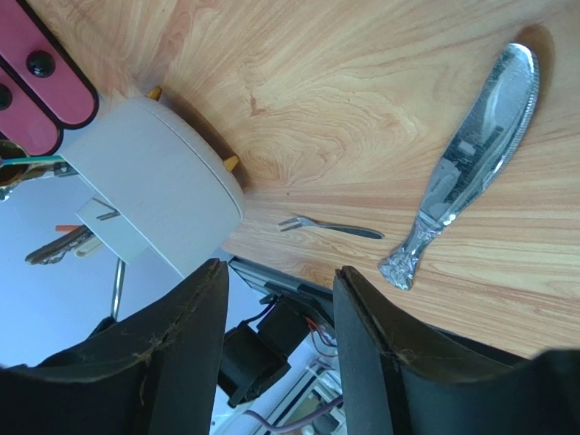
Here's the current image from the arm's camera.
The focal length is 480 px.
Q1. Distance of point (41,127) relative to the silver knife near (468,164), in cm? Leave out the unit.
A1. 54.8

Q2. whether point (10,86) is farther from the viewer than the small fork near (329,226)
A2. yes

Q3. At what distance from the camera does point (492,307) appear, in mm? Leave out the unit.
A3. 258

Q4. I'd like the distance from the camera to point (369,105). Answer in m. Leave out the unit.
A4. 0.197

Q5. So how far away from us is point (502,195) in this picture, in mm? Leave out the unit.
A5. 180

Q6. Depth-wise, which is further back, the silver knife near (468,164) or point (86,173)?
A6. point (86,173)

